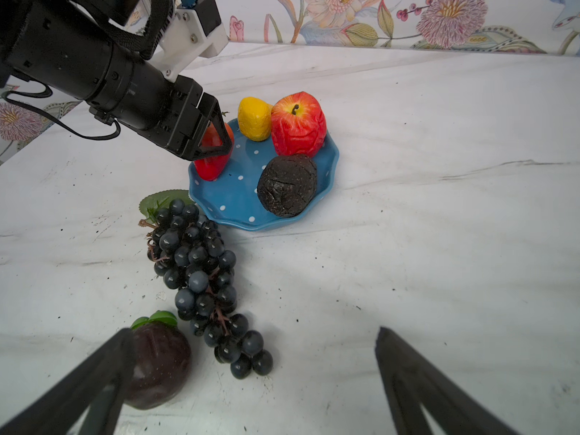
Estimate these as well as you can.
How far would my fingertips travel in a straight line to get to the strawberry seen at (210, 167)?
9.8in
